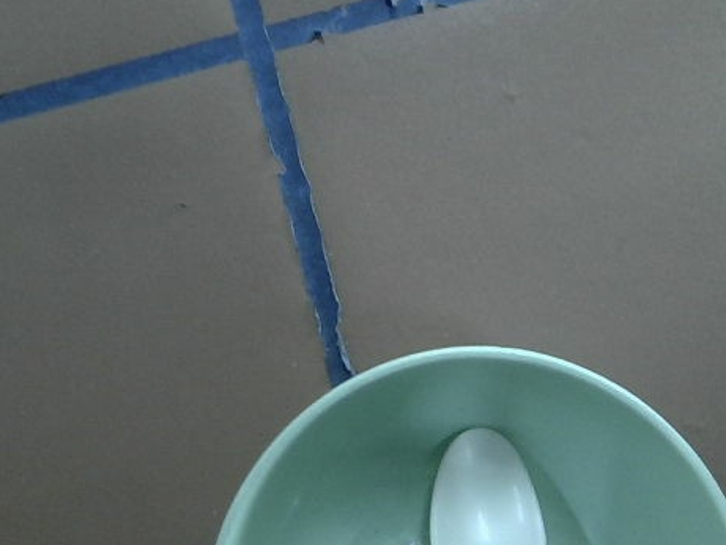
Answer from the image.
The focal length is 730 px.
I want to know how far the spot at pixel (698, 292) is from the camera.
23.9 cm

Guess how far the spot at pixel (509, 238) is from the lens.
24.2 cm

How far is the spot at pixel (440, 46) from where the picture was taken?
25.2 cm

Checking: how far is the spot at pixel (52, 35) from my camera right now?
25.3 cm

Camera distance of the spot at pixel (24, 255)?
24.3 cm

